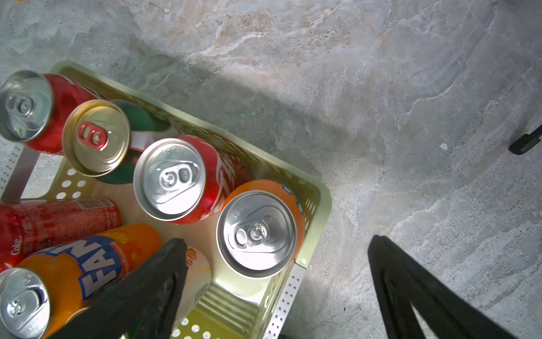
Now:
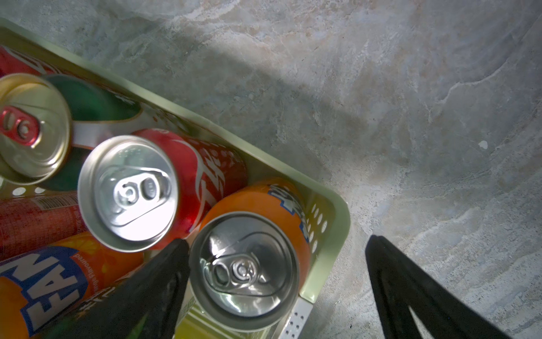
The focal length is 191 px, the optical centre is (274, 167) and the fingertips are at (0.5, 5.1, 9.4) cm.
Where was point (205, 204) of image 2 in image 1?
[222, 190]
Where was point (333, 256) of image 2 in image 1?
[320, 231]
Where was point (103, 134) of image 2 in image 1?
[149, 140]
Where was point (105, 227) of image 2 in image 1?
[149, 204]
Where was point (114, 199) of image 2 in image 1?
[159, 183]
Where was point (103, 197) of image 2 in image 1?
[150, 182]
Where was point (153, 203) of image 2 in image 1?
[187, 185]
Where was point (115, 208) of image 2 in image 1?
[159, 190]
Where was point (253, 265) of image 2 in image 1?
[264, 229]
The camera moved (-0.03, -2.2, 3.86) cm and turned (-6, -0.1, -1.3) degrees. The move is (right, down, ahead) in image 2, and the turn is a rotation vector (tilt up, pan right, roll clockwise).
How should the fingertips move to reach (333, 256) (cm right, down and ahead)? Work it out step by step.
In image 1: (320, 231)
Lens distortion: small
Without the rotation = (320, 231) rotated by (6, 0.1, 1.3) degrees = (318, 210)
Parallax in y = 210 - 256 = -46 px
Pixels from centre = 210 - 167 = 43 px
Depth = (focal length · move down - pixels from centre · move ahead) / parallax = (191 · (-2.2) - 43 · 3.86) / (-46) = (-420.2 - 165.98) / (-46) = -586.18 / (-46) = 12.7 cm
Right of the camera ≈ 4.0 cm
Down from the camera ≈ 5.5 cm
Offset = (right, down, depth) - fingertips = (4.0, 5.5, 12.7) - (0.5, 5.1, 9.4) = (3.5, 0.4, 3.3) cm
Would closing now pinch that exact spot? no
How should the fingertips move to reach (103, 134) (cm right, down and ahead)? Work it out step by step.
In image 1: (149, 140)
Lens distortion: small
Without the rotation = (149, 140) rotated by (6, 0.1, 1.3) degrees = (148, 116)
Parallax in x = 148 - 103 = 45 px
Pixels from centre = 148 - 274 = -126 px
Depth = (focal length · move right - pixels from centre · move ahead) / parallax = (191 · (-0.03) - (-126) · 3.86) / 45 = (-5.73 - (-486.36)) / 45 = 480.63 / 45 = 10.7 cm
Right of the camera ≈ -9.6 cm
Down from the camera ≈ -1.7 cm
Offset = (right, down, depth) - fingertips = (-9.6, -1.7, 10.7) - (0.5, 5.1, 9.4) = (-10.1, -6.8, 1.3) cm
Would closing now pinch that exact spot? no
